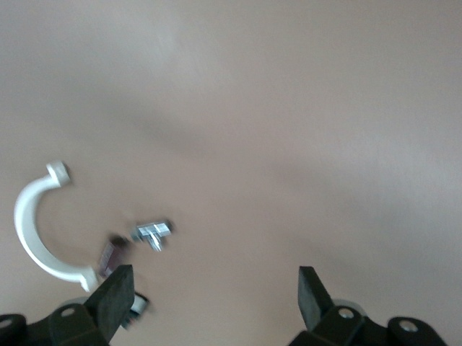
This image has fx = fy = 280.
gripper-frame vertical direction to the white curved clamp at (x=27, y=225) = down
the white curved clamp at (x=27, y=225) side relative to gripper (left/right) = left
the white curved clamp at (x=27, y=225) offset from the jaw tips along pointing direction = 10.2 inches
